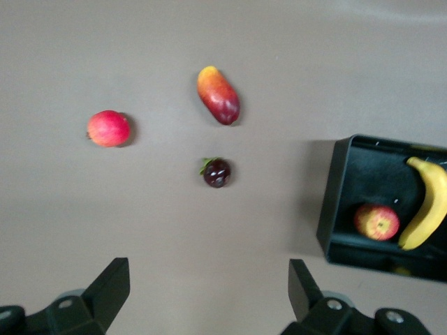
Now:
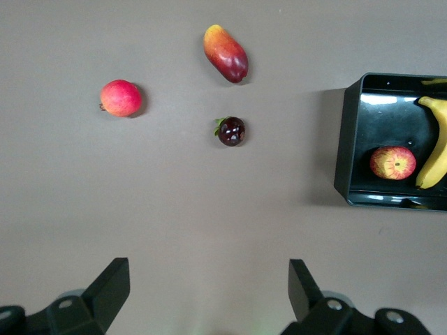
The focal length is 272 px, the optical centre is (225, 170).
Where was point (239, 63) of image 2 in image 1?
[230, 107]
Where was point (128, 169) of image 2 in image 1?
[109, 198]
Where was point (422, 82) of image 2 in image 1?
[411, 146]
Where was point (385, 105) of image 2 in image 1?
[374, 161]
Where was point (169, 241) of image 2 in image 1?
[144, 275]
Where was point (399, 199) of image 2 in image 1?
[381, 257]
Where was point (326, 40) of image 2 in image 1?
[320, 91]
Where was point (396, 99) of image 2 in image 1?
[385, 157]
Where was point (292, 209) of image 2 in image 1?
[272, 255]
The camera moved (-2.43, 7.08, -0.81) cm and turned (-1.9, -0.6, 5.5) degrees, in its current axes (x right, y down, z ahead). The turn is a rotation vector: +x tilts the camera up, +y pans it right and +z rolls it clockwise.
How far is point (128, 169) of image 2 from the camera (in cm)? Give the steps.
In image 1: (109, 198)
Lens distortion: small
Corrected for the turn = (109, 198) rotated by (1.9, 0.6, -5.5) degrees = (116, 200)
Parallax in y = 200 − 169 = 31 px
Pixels from centre = 200 − 170 = 30 px
Depth = (focal length × move down − pixels from centre × move ahead) ÷ parallax = (272 × 7.08 − 30 × (-0.81)) ÷ 31 = (1925.76 − (-24.3)) ÷ 31 = 1950.06 ÷ 31 = 62.9 cm
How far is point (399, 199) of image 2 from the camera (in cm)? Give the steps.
In image 1: (381, 257)
Lens distortion: small
Corrected for the turn = (381, 257) rotated by (1.9, 0.6, -5.5) degrees = (391, 232)
Parallax in y = 232 − 199 = 33 px
Pixels from centre = 232 − 170 = 62 px
Depth = (focal length × move down − pixels from centre × move ahead) ÷ parallax = (272 × 7.08 − 62 × (-0.81)) ÷ 33 = (1925.76 − (-50.22)) ÷ 33 = 1975.98 ÷ 33 = 59.9 cm
